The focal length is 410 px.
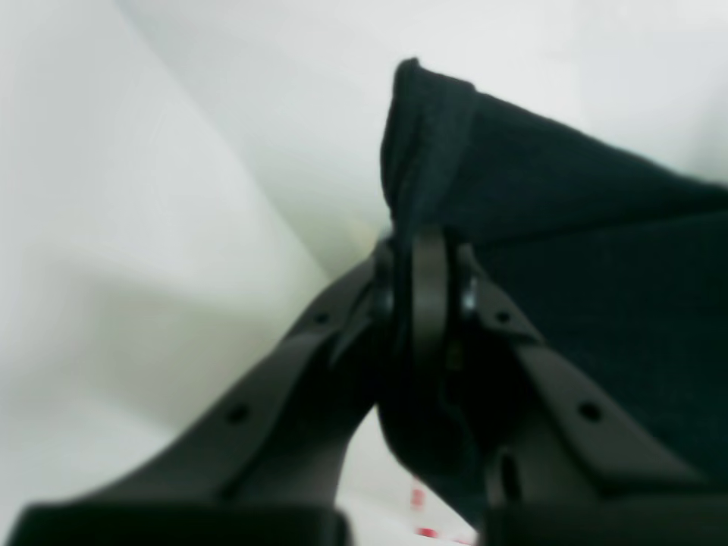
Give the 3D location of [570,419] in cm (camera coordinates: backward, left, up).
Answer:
(-5.8, -3.1, -2.2)

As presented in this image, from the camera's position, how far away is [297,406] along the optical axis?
0.07 m

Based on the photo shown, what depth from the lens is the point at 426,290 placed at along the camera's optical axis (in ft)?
0.31

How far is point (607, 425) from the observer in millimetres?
57

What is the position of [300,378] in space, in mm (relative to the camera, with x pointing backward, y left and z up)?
(-72, 10, -18)

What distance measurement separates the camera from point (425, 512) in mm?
492

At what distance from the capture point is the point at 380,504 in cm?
53.0

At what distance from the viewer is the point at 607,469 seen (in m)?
0.05

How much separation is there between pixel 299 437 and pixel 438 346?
0.04 meters

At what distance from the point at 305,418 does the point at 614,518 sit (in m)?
0.05

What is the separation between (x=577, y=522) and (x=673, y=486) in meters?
0.02

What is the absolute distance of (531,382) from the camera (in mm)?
67

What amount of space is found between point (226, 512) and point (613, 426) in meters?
0.05

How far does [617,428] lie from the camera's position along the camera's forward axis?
5.6 centimetres

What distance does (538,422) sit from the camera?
0.06 m

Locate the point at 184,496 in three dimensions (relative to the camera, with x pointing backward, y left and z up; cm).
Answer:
(-5.1, 2.1, -2.6)
